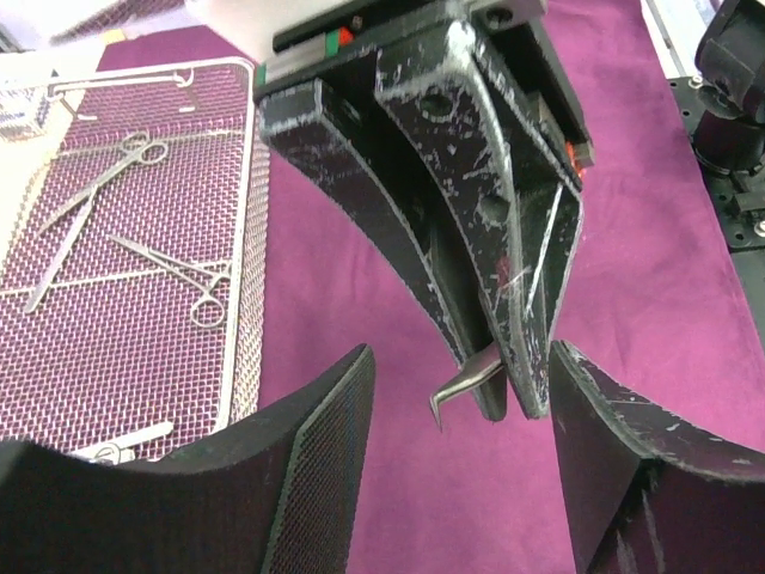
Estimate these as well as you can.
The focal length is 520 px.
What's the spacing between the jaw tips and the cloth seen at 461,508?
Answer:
8.7 inches.
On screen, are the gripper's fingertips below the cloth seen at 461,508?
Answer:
No.
